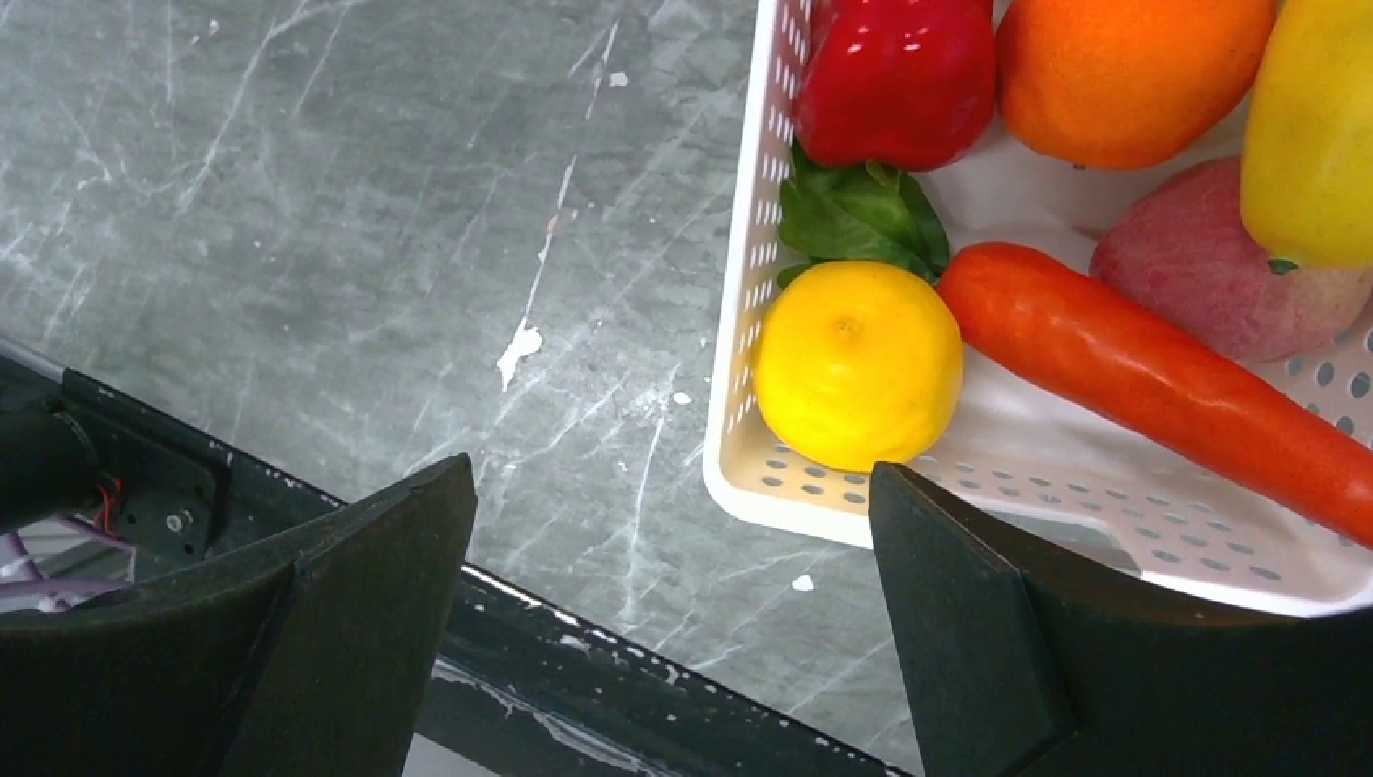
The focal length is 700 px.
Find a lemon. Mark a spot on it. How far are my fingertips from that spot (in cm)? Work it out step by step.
Where the fingertips would meet: at (671, 473), depth ≈ 14.9 cm
Lemon: at (860, 340), depth ≈ 22.8 cm
Ahead = object depth − fingertip depth = 22.8 − 14.9 = 7.9 cm
Right of the fingertips ≈ 5.8 cm
Down from the fingertips ≈ -3.3 cm
Straight-line distance = √(ahead² + right² + down²) = √(7.9² + 5.8² + (-3.3)²) = 10.3 cm
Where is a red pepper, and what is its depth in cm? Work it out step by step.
Location: (899, 80)
Opposite edges: (800, 85), (994, 85)
Size in the image = 994 − 800 = 194 px
True size ≈ 5.9 cm
Distance = focal length × true size ÷ size in the image = 700 × 5.9 ÷ 194 = 21.3 cm
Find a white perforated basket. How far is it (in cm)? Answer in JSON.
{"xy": [1041, 462], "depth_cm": 29.6}
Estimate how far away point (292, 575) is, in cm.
8.4
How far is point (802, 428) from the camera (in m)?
0.24
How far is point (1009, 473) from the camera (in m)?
0.29
